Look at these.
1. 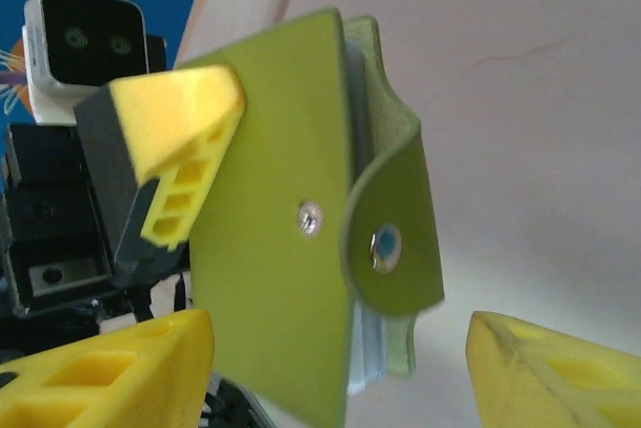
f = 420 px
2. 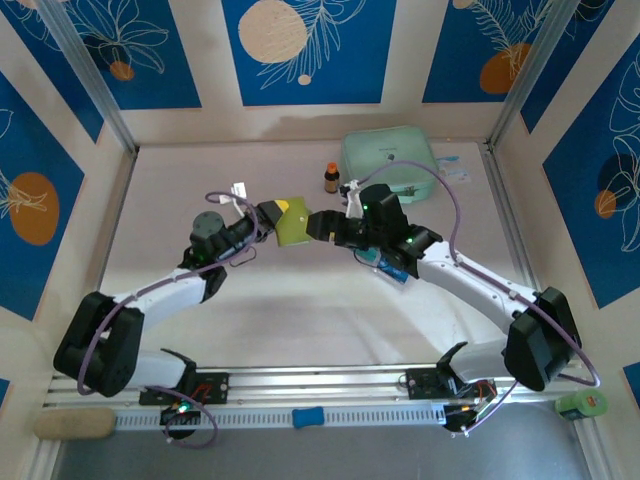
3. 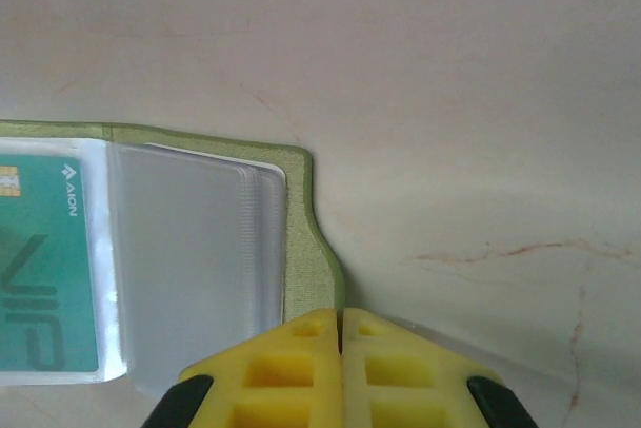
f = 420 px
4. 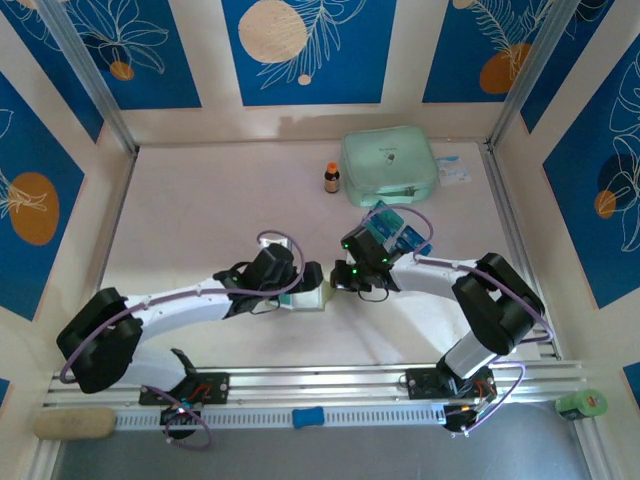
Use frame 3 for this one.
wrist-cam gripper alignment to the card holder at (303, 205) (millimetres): left by 10 and up by 15
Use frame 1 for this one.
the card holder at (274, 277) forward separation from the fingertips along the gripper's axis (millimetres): 25
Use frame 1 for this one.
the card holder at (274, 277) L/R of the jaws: left
